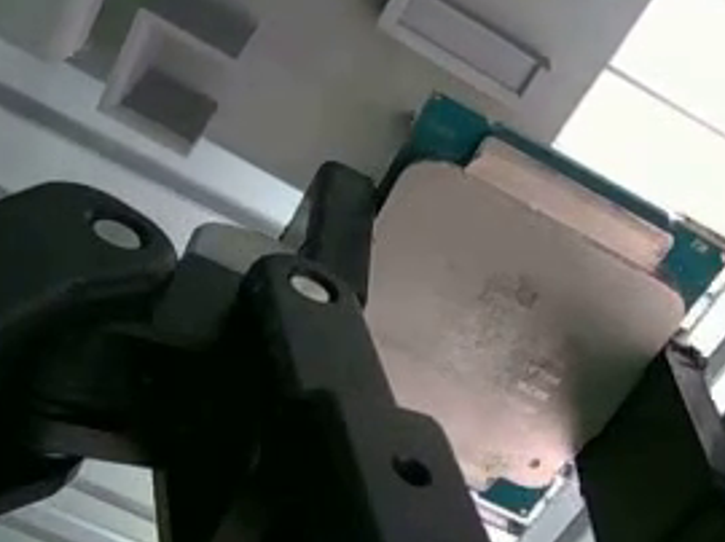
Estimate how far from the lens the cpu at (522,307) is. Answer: The depth is 14.0 centimeters.
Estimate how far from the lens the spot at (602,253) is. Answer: The depth is 13.5 centimeters.
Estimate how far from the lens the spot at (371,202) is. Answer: The depth is 13.8 centimeters.
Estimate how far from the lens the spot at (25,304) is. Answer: The depth is 9.0 centimeters.
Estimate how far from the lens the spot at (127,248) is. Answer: The depth is 10.5 centimeters.
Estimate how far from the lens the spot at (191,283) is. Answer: The depth is 11.3 centimeters.
